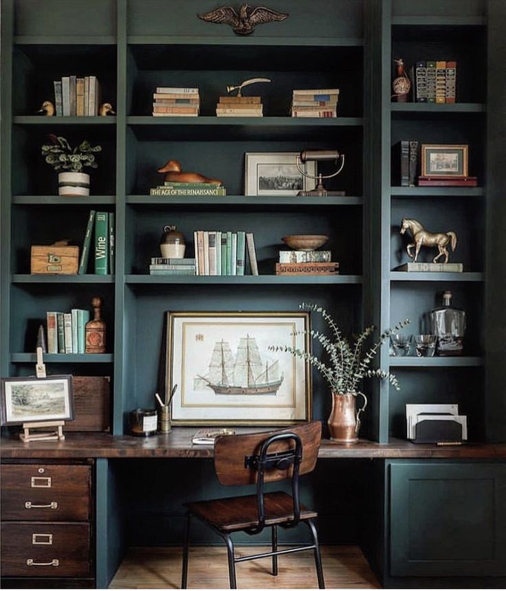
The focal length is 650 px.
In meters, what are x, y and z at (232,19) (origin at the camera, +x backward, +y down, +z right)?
(-3.12, -1.33, -0.10)

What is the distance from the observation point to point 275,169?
337 centimetres

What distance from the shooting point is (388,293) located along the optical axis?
9.79 ft

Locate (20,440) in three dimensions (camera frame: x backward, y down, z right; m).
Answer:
(-2.99, 0.67, -1.07)

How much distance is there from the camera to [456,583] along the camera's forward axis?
2.84 m

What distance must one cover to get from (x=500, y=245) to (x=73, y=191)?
2.07 meters

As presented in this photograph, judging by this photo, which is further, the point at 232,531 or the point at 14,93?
the point at 14,93

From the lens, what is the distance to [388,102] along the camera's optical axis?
9.81ft

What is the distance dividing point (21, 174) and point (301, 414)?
6.13ft

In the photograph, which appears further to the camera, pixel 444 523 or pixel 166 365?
pixel 166 365

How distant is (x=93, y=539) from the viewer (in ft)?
9.26

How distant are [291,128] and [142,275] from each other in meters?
1.02

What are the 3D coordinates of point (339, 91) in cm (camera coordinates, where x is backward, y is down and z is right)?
(-343, -109, 46)

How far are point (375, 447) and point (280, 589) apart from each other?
0.76 m

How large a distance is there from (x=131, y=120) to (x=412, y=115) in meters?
1.37

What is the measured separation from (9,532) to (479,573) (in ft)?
6.76

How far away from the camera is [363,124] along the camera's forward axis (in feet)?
10.3

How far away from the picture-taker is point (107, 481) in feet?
9.34

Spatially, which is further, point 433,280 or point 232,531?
point 433,280

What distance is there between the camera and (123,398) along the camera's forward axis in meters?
3.09

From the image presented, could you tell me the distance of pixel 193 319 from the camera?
134 inches
